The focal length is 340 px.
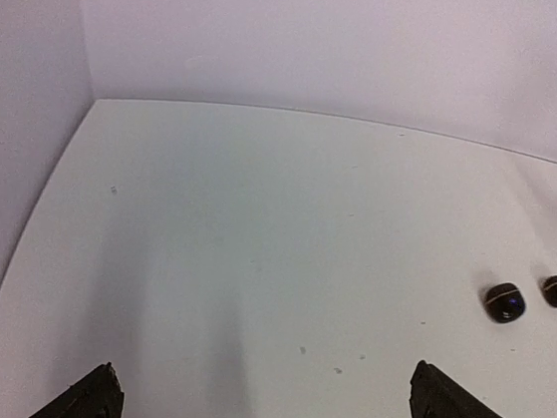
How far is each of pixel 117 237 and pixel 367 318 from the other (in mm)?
253

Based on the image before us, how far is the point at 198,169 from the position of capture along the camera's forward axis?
392mm

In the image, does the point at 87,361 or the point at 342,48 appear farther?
the point at 342,48

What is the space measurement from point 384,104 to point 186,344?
474 millimetres

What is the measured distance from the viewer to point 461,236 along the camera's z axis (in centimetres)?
38.9

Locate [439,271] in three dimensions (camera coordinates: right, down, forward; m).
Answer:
(0.181, 0.069, 0.346)

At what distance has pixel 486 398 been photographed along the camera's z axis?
25.0cm

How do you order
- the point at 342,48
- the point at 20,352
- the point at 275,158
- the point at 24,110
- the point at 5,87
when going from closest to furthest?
the point at 20,352 < the point at 5,87 < the point at 24,110 < the point at 275,158 < the point at 342,48

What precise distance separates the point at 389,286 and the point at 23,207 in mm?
396

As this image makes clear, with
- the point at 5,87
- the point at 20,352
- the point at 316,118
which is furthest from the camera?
the point at 316,118

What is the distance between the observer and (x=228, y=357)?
0.828 ft

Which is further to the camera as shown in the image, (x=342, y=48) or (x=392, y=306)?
(x=342, y=48)

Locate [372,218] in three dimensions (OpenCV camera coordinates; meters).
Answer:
(0.108, 0.011, 0.382)

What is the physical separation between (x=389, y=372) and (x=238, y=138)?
1.090 ft

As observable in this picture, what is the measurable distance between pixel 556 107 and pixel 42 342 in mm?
904

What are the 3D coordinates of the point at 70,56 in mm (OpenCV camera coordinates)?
(-274, -204, 359)

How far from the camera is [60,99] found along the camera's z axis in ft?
1.168

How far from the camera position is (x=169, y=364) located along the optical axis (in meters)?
0.239

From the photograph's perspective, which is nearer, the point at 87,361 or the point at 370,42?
the point at 87,361

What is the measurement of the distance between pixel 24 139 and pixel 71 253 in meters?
0.136

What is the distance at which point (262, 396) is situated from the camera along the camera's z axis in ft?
0.771

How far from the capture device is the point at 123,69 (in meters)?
0.448

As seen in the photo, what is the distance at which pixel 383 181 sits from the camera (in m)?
0.434
